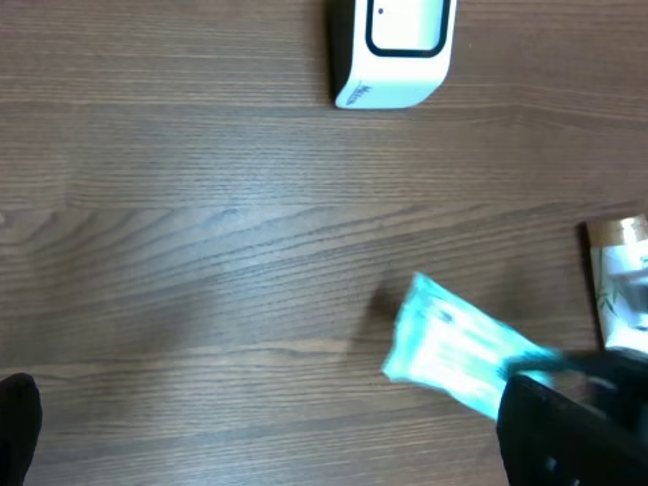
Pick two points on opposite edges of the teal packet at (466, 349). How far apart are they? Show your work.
True size ≈ 6.8 cm
Opposite edges: (442, 389), (487, 315)
Size in pixels = √((487 − 442)² + (389 − 315)²) = 87 px
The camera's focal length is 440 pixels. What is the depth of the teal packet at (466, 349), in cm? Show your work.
Distance from the camera = focal length × true size ÷ size in pixels = 440 × 6.8 ÷ 87 = 34.4 cm
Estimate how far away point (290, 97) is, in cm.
40.2
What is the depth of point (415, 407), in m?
0.417
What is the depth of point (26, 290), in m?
0.349
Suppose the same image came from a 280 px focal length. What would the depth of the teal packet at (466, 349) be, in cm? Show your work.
Distance from the camera = focal length × true size ÷ size in pixels = 280 × 6.8 ÷ 87 = 21.9 cm
